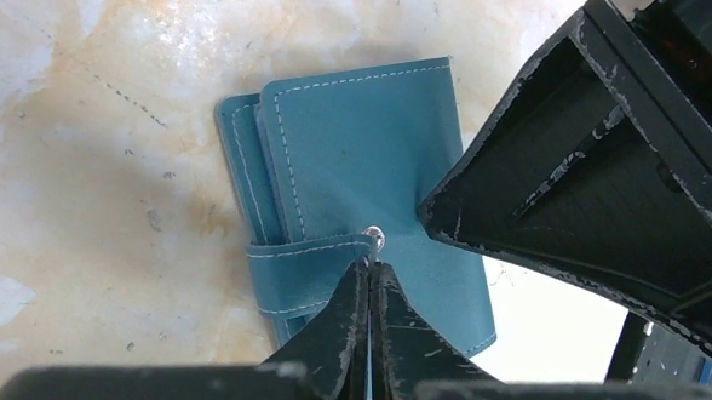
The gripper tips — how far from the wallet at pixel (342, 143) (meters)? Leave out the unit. 0.04
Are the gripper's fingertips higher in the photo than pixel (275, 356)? yes
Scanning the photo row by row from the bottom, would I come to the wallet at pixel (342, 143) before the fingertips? no
